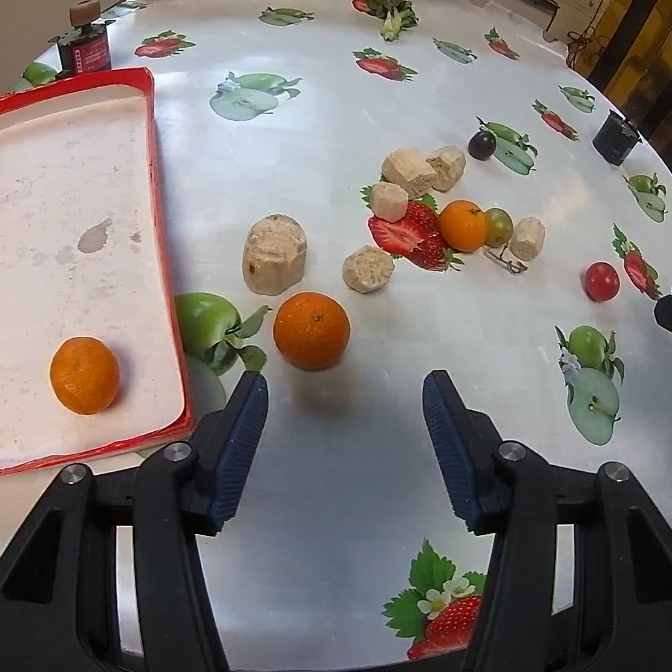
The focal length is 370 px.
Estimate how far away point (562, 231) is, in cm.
29.3
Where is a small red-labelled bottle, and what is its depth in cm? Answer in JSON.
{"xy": [82, 49], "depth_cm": 24.4}
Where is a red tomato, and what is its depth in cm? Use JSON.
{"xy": [599, 281], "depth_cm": 24.3}
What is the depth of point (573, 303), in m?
0.249
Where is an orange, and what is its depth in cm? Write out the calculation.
Pixel: (310, 330)
Edges: (276, 313), (345, 348)
Span in the image = √((345 - 276)² + (348 - 313)²) = 77 px
Physical span ≈ 3.5 cm
Distance = focal length × physical span / span in the image = 370 × 3.5 / 77 = 16.8 cm
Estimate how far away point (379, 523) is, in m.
0.148
